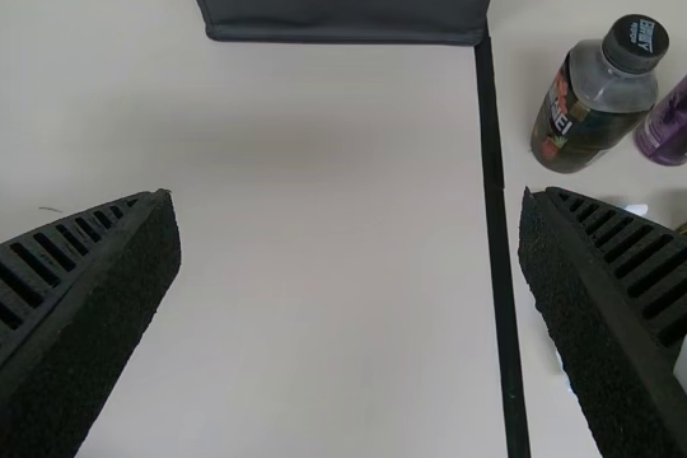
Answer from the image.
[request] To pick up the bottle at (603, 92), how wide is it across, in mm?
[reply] around 73 mm
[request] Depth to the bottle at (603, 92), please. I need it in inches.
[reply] around 14.6 in
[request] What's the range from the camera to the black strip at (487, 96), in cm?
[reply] around 52.1 cm
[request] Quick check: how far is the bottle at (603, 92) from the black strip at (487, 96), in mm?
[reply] around 160 mm
